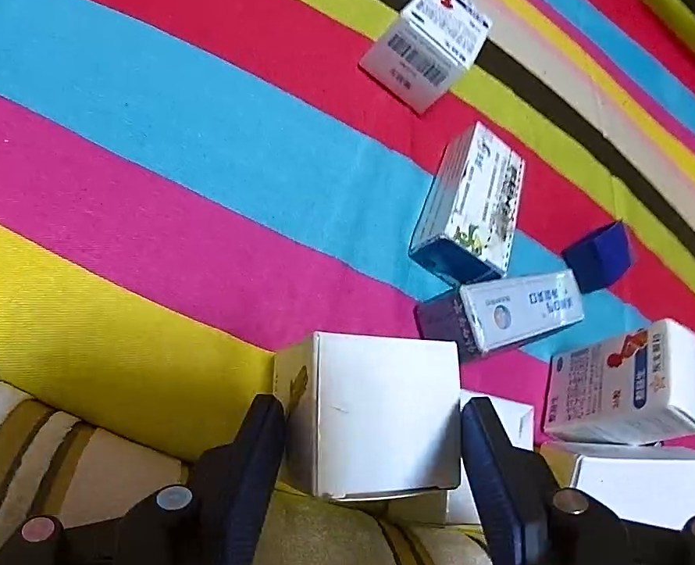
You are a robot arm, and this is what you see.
Query: I'd like to know the distance between the white box @ column 379, row 416 and the point at column 37, row 350.
1. 4.0 in 2. 2.0 in
Result: 1
Query: More than 10 in between the camera and the point at column 272, row 117?
1. Yes 2. No
Result: 2
Query: depth of the striped cloth @ column 81, row 114
1. 5.8 in 2. 3.5 in 3. 2.1 in
Result: 1
Query: 6.7 in — is the white box @ column 379, row 416 closer than that to the camera?
1. No 2. Yes
Result: 2
Query: Is the point at column 550, row 251 or is the point at column 670, row 492 the farther one from the camera?
1. the point at column 550, row 251 2. the point at column 670, row 492
Result: 1
Query: Is the point at column 294, row 243 farther from the camera than the point at column 84, row 347, or is it the other way around?
1. the point at column 294, row 243 2. the point at column 84, row 347
Result: 1
Query: Along the viewing direction, how far away is the point at column 37, row 350?
1. 17.2 in 2. 9.0 in 3. 4.8 in 4. 32.7 in
Result: 3
